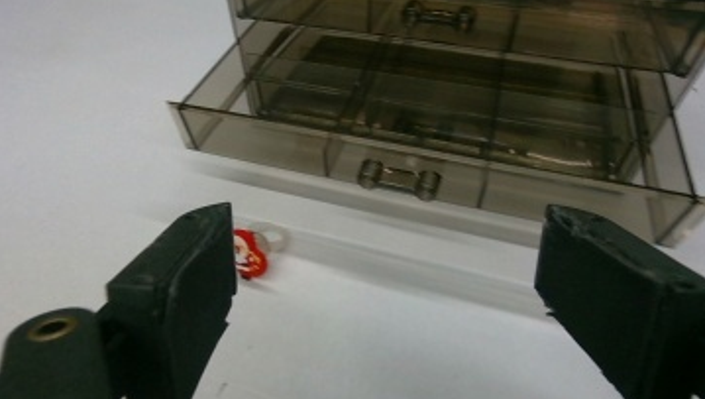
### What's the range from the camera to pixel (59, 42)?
38.0 cm.

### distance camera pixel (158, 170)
25.8 cm.

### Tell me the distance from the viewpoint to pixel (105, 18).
41.6 cm.

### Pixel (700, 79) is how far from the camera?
33.1 cm.

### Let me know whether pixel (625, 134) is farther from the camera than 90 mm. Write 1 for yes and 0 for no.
1

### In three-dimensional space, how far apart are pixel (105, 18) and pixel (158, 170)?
25.8 cm.

